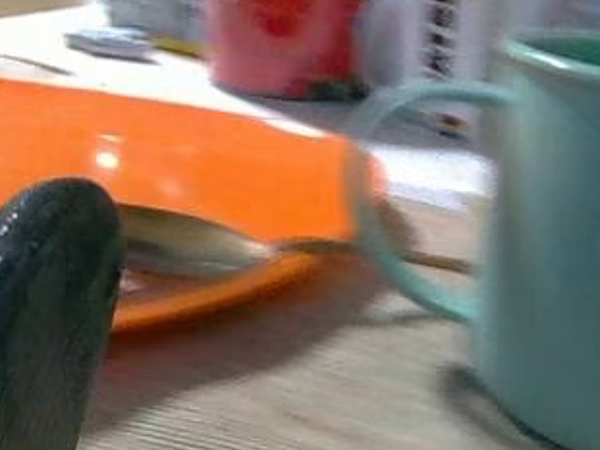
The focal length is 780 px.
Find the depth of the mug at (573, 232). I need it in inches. 6.0 in from the camera.
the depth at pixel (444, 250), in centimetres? About 25.7 cm from the camera.
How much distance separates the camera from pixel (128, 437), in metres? Somewhere near 0.159 m.
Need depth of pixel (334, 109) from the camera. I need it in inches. Roughly 17.2 in from the viewpoint.
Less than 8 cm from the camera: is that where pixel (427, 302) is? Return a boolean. False
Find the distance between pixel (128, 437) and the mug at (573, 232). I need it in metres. About 0.096 m.
